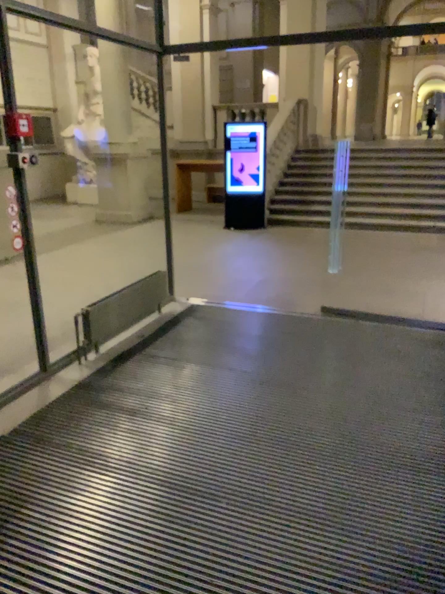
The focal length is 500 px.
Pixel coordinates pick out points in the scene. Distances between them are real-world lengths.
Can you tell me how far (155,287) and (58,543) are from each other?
9.30 feet

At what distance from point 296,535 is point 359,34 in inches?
139

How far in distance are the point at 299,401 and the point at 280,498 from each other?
90cm

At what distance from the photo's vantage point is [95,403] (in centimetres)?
309

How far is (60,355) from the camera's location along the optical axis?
12.5ft

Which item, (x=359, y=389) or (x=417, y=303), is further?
(x=417, y=303)

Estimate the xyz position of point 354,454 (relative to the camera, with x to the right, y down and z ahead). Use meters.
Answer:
(0.69, 0.85, 2.57)

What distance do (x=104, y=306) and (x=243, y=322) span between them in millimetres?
1212

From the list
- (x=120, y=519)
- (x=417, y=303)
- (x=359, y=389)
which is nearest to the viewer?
(x=120, y=519)

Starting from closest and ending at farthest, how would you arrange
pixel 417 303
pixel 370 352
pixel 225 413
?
pixel 225 413, pixel 370 352, pixel 417 303

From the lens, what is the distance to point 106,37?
3697 mm

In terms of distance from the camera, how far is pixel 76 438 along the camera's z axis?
272cm

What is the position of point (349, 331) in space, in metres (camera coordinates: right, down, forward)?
(1.07, 0.35, 4.16)

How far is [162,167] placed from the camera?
188 inches

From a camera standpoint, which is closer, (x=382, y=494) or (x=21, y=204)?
(x=382, y=494)

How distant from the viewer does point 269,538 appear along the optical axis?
2.04 metres

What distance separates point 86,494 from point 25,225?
170 cm

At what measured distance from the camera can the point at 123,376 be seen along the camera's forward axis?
3.46 metres

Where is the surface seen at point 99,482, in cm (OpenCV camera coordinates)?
(-58, 92, 237)

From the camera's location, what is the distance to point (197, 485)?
2355 mm

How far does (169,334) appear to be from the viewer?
4156 mm

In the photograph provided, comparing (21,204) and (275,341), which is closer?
(21,204)

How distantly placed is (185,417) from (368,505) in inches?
45.1
